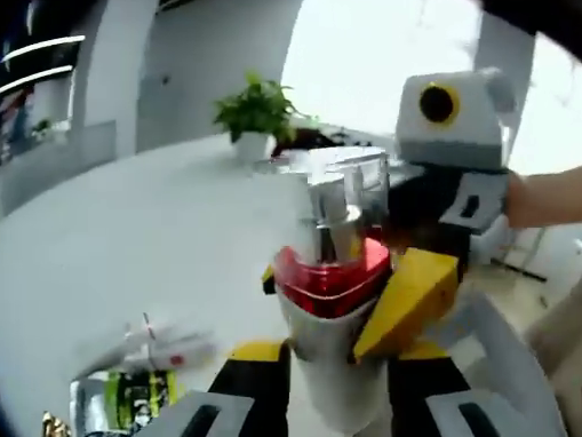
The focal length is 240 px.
The camera sees the white bottle at pixel (336,381) at a depth of 8.1cm.
The camera is separated from the potted plant at pixel (253,112) by 86.8cm.
Point (476,187) appears at a camera distance of 10.6cm.
Point (369,63) and point (494,103) differ in depth, and the closer of them is point (494,103).
Seen from the camera, point (296,387) lies further off than point (504,185) by about 13.1cm.
The distance from the camera to point (518,138) comes out to 140.1cm.
Relative to the camera, point (168,231) sits at a depth of 47.5cm.
